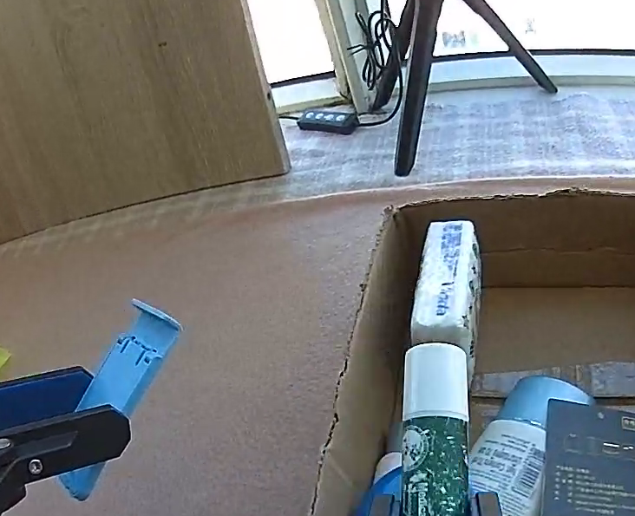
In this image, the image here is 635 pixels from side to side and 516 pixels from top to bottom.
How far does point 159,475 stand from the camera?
29.4cm

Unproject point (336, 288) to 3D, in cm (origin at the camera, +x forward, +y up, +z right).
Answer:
(35.8, -2.0, 1.3)

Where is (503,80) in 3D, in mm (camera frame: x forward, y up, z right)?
(510, 191, 180)

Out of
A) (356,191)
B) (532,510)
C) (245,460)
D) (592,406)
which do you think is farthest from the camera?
(356,191)

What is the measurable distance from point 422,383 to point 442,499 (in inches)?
1.12

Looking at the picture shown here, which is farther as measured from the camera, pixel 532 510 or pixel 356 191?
pixel 356 191

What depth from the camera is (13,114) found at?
0.539 meters

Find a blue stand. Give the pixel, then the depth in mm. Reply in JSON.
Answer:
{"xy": [132, 378], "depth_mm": 189}

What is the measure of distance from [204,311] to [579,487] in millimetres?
284

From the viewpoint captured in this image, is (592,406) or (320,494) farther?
(592,406)

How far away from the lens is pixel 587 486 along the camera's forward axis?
17.7 centimetres

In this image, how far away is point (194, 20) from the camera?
1.429ft

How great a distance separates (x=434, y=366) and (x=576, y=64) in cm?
49.4

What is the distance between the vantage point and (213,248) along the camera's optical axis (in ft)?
1.451

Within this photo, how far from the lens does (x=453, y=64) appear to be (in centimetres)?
54.4

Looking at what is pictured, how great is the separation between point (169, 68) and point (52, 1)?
6.47 inches

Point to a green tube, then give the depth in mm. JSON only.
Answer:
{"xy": [433, 508], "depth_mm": 99}

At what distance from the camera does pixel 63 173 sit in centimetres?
56.7

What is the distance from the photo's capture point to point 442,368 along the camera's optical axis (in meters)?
0.121
